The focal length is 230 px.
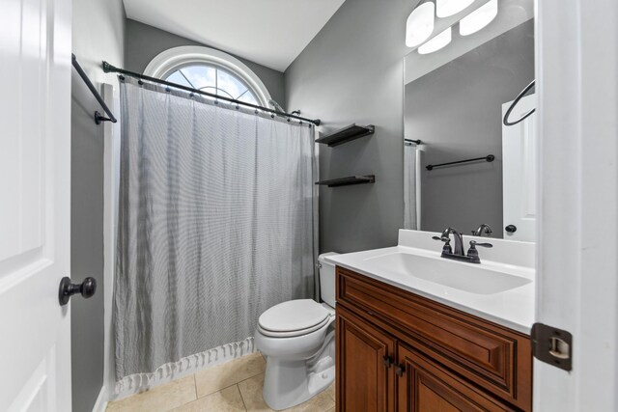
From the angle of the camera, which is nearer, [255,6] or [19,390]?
[19,390]

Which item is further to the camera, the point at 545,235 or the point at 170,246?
the point at 170,246

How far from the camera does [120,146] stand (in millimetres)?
1392

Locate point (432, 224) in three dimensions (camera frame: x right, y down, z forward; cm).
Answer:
(67, 10, 127)

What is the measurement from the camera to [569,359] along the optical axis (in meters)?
0.31

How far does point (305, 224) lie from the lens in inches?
79.7

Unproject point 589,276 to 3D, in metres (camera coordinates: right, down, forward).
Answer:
(0.34, 0.09, 0.29)

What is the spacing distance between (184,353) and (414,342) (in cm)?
153

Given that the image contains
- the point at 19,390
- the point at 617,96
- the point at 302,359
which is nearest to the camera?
the point at 617,96

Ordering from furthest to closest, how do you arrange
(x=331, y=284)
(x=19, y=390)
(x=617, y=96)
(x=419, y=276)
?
(x=331, y=284) > (x=419, y=276) > (x=19, y=390) > (x=617, y=96)

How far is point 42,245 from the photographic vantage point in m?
0.47

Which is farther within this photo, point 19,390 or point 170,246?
point 170,246

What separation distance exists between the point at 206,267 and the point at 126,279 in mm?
440

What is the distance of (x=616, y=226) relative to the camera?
27cm

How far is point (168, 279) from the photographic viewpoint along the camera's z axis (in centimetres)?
150

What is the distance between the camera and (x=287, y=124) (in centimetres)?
198

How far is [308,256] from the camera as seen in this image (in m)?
2.04

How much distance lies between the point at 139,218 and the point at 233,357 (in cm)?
119

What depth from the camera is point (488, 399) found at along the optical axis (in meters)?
0.58

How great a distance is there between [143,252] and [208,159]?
71 cm

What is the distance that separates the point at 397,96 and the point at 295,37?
4.37ft

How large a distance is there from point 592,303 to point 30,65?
37.2 inches

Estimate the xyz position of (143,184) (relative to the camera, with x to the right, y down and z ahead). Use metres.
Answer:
(-1.01, -0.13, 1.42)
